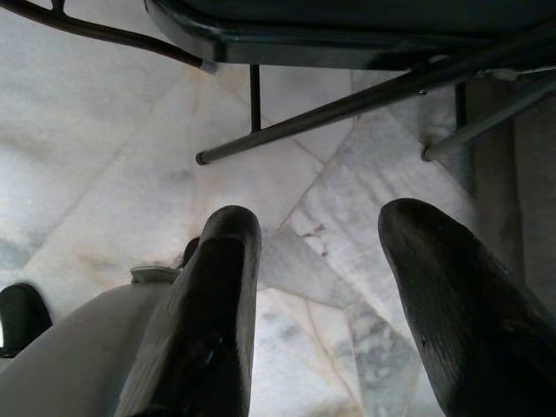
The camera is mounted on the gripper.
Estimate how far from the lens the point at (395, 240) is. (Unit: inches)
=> 3.6 inches
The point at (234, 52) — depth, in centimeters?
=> 26.0 centimeters
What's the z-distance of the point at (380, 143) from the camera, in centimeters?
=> 69.0 centimeters
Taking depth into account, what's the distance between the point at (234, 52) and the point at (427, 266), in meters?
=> 0.235 meters
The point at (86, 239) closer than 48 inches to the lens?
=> yes
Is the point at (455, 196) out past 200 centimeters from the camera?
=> no
